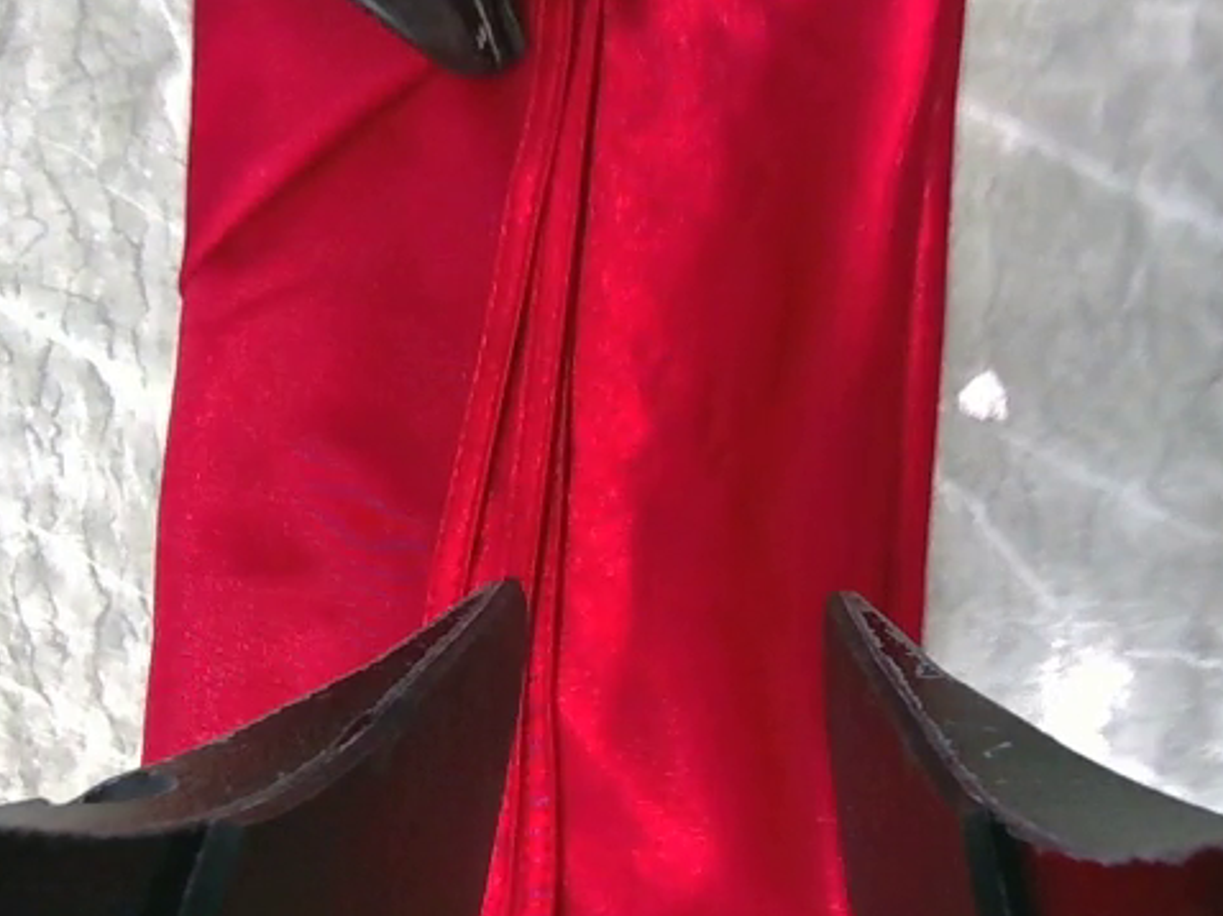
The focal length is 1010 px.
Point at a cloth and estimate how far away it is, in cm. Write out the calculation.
Position in the image: (579, 323)
Edges: (169, 450), (927, 497)
Size in pixels = sqrt((927 - 169)^2 + (497 - 450)^2) = 759 px
Real size: about 15.9 cm
Depth = focal length * real size / size in pixels = 1010 * 15.9 / 759 = 21.2 cm
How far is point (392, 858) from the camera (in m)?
0.092
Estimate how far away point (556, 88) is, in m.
0.196
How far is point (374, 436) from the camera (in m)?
0.206
